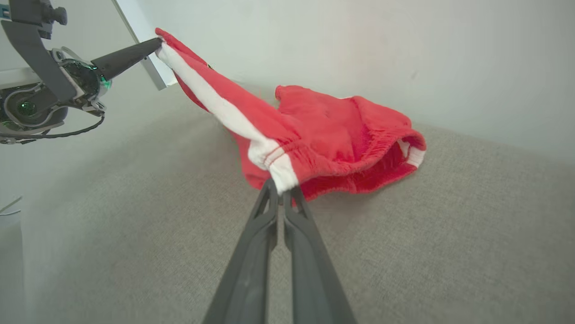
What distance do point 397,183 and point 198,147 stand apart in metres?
0.284

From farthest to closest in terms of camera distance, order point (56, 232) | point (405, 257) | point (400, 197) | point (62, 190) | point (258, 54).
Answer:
point (258, 54)
point (62, 190)
point (56, 232)
point (400, 197)
point (405, 257)

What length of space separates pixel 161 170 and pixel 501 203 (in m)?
0.401

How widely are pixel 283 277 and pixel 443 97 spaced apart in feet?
1.394

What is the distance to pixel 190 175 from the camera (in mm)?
302

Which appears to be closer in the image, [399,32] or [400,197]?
[400,197]

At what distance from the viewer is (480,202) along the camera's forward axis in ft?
0.658

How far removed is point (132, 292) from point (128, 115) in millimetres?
470

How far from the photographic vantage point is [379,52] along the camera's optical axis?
44.8cm

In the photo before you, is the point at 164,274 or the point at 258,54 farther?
the point at 258,54

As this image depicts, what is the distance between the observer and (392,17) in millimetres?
402

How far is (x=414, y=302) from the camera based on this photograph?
0.150 meters

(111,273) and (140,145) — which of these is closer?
(111,273)

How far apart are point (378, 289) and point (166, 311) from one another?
0.582 feet

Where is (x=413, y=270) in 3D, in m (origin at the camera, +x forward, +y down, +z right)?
(0.166, 0.084, 0.098)

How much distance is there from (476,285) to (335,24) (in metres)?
0.501

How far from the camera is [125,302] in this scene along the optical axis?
0.636ft

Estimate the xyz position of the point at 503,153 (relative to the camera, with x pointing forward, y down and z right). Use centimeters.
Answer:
(24.8, -1.0, 24.7)

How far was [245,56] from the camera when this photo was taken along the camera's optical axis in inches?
27.72

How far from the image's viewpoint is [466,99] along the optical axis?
0.384 meters

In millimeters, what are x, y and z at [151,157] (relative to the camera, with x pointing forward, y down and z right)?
(357, -6, -216)

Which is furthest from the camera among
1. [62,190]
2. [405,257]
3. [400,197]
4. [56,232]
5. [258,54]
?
[258,54]

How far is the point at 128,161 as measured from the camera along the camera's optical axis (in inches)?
14.49
